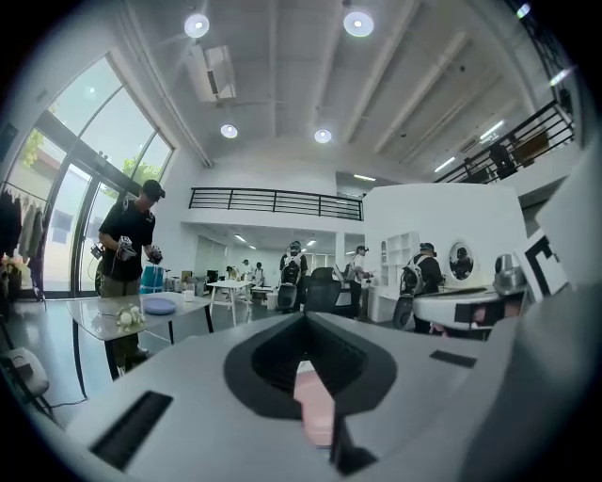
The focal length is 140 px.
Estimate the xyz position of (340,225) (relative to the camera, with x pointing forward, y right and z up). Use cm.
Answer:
(443.1, 125.4, 55.1)

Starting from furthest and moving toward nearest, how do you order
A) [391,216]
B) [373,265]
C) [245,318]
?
[373,265] > [391,216] > [245,318]

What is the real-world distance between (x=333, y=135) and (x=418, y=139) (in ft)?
11.507

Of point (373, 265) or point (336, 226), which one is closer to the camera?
point (373, 265)

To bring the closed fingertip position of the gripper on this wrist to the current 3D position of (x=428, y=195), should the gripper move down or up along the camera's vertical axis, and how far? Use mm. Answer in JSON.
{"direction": "up", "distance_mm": 955}

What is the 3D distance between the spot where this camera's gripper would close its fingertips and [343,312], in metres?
3.612

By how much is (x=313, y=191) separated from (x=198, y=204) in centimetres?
408.2

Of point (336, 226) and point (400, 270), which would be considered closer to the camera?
point (400, 270)

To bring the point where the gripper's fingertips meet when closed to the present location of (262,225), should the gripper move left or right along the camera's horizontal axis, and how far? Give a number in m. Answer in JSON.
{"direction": "left", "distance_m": 1.159}

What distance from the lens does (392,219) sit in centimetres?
307.1

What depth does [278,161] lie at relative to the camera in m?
4.798

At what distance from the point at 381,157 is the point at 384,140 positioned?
89.2 cm

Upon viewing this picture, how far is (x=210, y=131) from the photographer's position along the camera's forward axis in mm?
3900

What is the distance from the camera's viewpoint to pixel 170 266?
3.419m

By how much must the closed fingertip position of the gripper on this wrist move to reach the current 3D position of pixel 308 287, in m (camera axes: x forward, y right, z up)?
(1.563, 0.090, -0.494)

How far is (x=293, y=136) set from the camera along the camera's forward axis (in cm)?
477.1

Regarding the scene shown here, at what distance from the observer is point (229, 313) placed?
111.69 inches

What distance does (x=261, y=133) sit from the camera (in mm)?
4422

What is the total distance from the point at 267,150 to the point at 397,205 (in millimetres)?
4798

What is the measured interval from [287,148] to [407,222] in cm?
480.2

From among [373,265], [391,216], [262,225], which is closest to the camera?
[391,216]

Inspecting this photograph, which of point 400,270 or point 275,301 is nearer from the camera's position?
point 400,270

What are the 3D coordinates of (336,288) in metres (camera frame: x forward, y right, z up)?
(1.401, 0.365, -0.474)

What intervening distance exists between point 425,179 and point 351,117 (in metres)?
4.804

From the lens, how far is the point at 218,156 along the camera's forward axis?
4.601 meters

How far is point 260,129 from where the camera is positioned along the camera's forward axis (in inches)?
167.06

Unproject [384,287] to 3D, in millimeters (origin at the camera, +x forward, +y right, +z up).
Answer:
(2780, 1830, -990)
